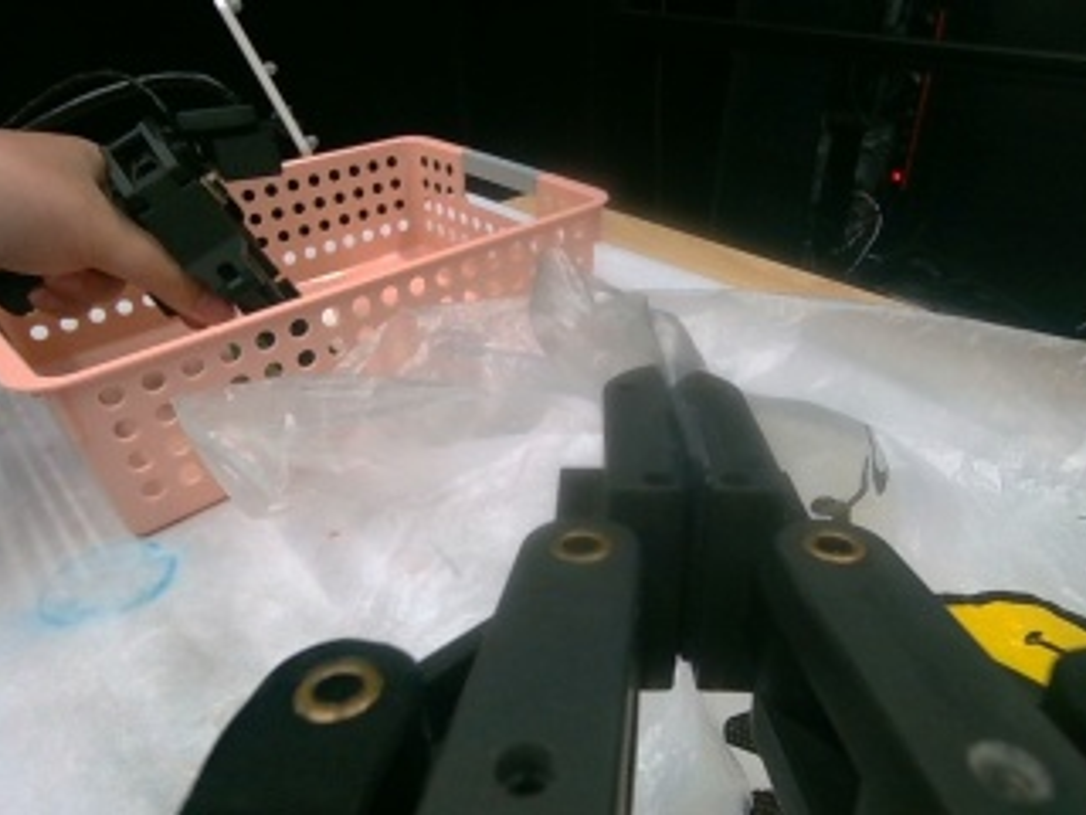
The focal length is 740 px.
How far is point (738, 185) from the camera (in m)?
1.561
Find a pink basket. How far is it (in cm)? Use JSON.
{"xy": [375, 229], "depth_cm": 54.2}
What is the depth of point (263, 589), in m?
0.284
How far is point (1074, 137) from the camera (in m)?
1.512
